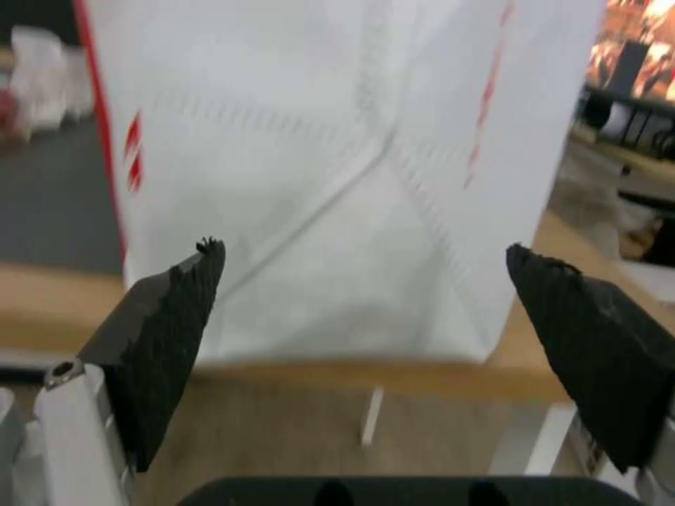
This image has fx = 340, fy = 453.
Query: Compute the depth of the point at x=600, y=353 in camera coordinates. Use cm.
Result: Approx. 8.6 cm
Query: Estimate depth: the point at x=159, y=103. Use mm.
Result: Approx. 137 mm
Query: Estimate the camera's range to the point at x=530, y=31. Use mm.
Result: Approx. 149 mm
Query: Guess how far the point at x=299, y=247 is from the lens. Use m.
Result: Approx. 0.158 m
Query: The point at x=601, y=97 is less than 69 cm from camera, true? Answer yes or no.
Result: No
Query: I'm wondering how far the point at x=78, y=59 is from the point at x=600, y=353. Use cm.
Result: Approx. 51.2 cm
